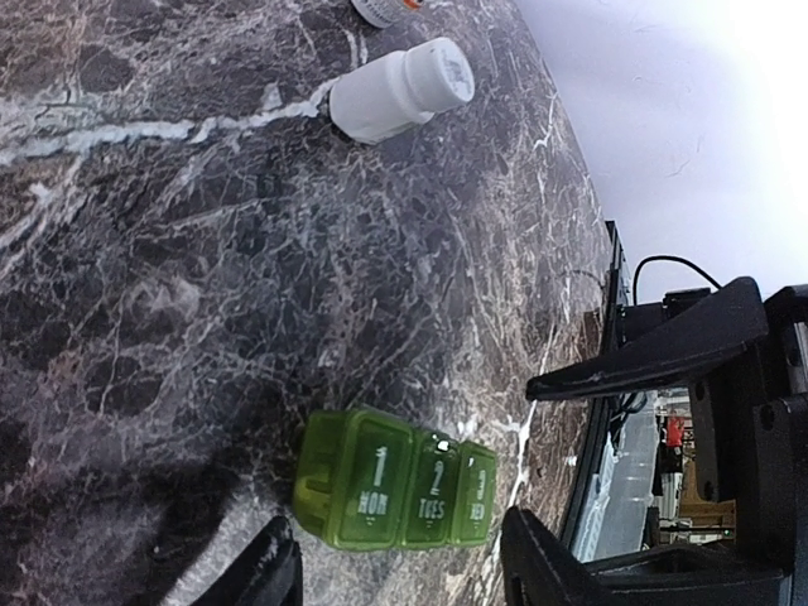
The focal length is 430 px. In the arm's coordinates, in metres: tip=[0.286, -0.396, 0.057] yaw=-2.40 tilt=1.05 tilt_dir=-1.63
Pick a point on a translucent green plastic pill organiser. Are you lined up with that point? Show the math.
Translucent green plastic pill organiser: pixel (383, 482)
Going straight down, the gripper lands at: (345, 520)
Gap right in the picture ≈ 0.014 m
Gap up in the picture ≈ 0.008 m
Picture right, in the arm's axes = (cos(yaw), sin(yaw)) = (cos(-2.40), sin(-2.40)) = (-0.737, -0.675)
Picture up, in the arm's axes = (-sin(yaw), cos(yaw)) = (0.675, -0.737)
Move = gap right × picture right + gap up × picture up = 0.014 × (-0.737, -0.675) + 0.008 × (0.675, -0.737) = (-0.005, -0.015) m
Target = tip + move = (0.286, -0.396) + (-0.005, -0.015) = (0.281, -0.411) m
Length of the move = √((-0.005)² + (-0.015)²) = 0.016 m
Lined up (within 0.02 m)? 0.016 < 0.02, so yes
